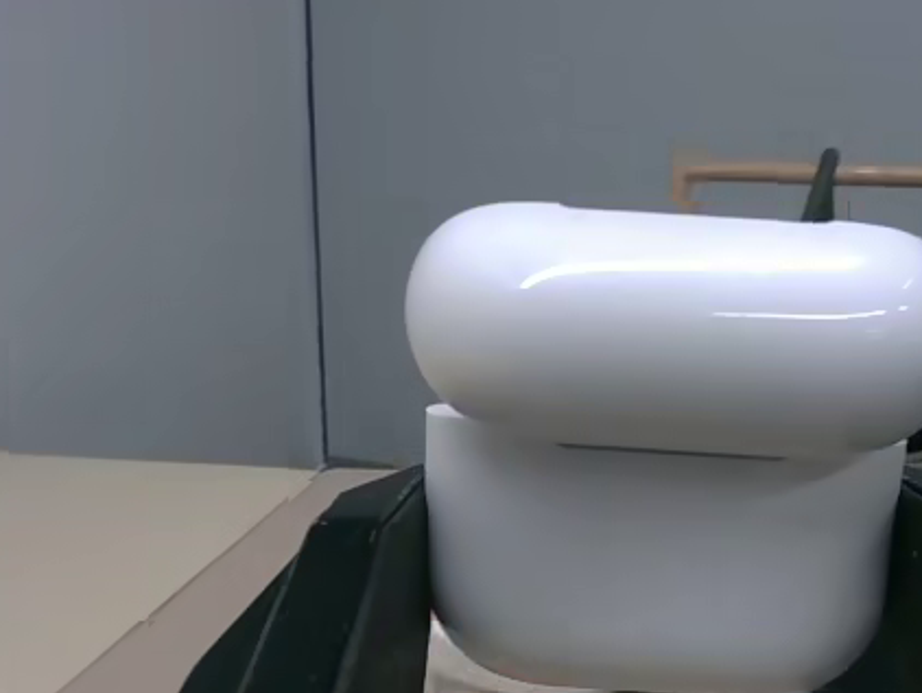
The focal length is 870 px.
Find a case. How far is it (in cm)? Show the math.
Pixel: (667, 495)
Endpoints: (427, 436), (902, 468)
Size in the image = √((902 - 427)² + (468 - 436)²) = 476 px
Real size ≈ 4.8 cm
Depth = focal length × real size / size in the image = 870 × 4.8 / 476 = 8.8 cm
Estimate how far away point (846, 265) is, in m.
0.07
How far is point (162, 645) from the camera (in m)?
0.45
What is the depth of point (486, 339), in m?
0.07
